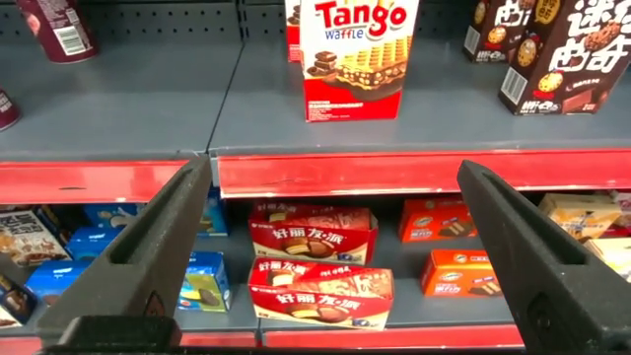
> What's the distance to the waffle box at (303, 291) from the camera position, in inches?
19.8 in
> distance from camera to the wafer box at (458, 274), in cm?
55.7 cm
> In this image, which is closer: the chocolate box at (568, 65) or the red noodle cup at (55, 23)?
the chocolate box
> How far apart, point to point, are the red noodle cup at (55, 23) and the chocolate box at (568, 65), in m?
0.610 m
